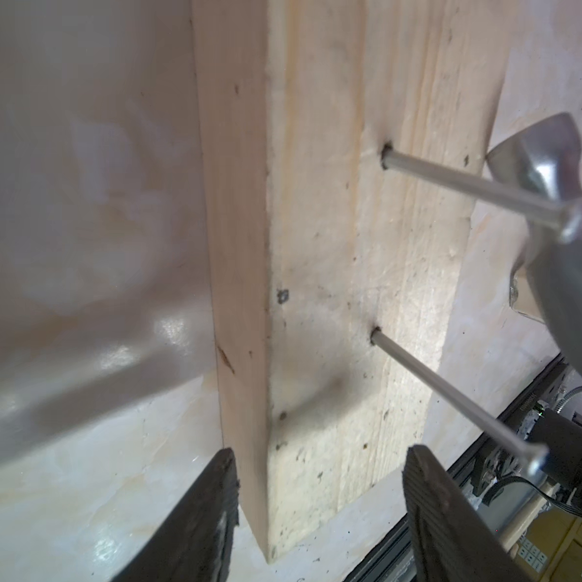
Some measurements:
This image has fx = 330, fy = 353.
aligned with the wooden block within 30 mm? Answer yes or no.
no
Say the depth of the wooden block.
about 79 mm
